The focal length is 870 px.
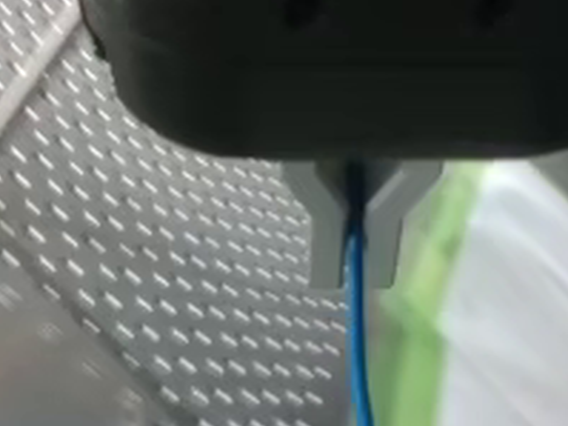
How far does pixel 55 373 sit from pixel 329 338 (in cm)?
16.6

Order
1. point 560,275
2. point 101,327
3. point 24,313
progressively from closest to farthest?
point 24,313 < point 101,327 < point 560,275

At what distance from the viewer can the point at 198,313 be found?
387mm

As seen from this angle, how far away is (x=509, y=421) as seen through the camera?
0.516 m

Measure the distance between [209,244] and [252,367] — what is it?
68 millimetres

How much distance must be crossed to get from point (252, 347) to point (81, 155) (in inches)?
4.67

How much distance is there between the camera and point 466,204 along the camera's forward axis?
692 millimetres

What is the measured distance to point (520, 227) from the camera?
2.451ft

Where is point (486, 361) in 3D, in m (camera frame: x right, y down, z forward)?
(0.128, 0.094, 0.545)

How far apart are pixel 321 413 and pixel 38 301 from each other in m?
0.142

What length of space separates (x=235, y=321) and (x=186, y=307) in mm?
26

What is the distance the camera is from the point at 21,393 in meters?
0.298

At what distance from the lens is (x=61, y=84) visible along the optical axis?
427 millimetres

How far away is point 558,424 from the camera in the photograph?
55.9 centimetres

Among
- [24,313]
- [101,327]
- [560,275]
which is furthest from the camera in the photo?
[560,275]

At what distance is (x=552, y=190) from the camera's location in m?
0.885

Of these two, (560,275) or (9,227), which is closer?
(9,227)

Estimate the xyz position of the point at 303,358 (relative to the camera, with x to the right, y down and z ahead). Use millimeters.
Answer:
(10, 70, 415)

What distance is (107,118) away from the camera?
0.434m

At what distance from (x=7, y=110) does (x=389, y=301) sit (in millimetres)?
269

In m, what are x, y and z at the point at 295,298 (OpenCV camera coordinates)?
(0.006, 0.044, 0.444)
